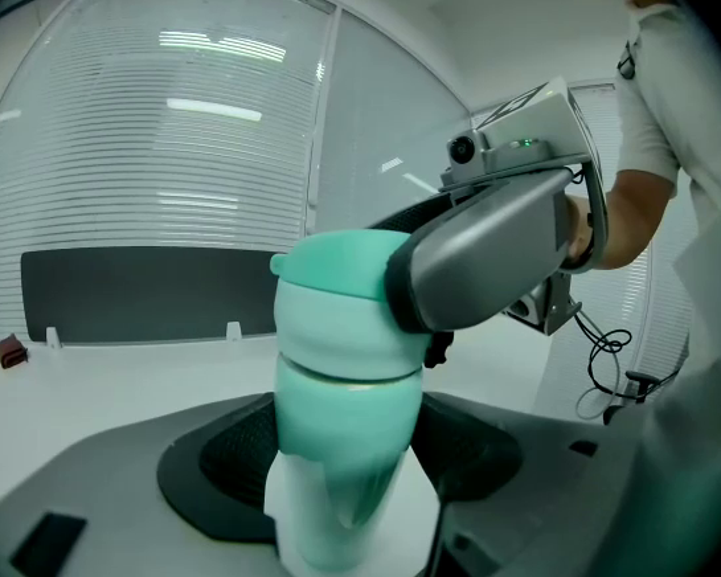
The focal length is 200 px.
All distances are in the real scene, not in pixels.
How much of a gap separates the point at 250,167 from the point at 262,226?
0.603ft

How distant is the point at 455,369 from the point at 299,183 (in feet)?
2.271

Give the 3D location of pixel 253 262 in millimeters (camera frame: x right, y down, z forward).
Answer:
(-295, -74, 508)

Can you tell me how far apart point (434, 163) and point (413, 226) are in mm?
1156

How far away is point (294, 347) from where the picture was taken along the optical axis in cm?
6.0

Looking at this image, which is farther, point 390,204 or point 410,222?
point 390,204

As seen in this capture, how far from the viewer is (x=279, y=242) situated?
0.571m

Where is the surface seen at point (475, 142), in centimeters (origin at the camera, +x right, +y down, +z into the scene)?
(7.0, -8.9, 9.8)

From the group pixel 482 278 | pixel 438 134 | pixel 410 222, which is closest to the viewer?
pixel 482 278

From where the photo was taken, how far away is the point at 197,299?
42.4 cm

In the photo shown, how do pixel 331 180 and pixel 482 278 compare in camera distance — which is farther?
pixel 331 180

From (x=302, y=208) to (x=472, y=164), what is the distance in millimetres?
585

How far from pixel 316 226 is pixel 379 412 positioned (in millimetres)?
651

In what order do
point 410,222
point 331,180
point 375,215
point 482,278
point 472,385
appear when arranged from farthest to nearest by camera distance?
point 375,215 > point 331,180 > point 472,385 > point 410,222 > point 482,278

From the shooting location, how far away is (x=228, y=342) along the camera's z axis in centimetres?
46.8

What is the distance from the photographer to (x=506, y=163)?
0.086 meters

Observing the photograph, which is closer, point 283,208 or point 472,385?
point 472,385

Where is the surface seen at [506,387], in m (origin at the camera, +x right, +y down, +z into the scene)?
(0.321, 0.211, 0.360)

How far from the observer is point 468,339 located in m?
0.656

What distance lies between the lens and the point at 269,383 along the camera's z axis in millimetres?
324

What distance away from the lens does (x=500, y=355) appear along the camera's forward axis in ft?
1.712

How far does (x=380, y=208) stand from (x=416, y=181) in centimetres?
30.1

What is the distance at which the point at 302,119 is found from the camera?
21.72 inches
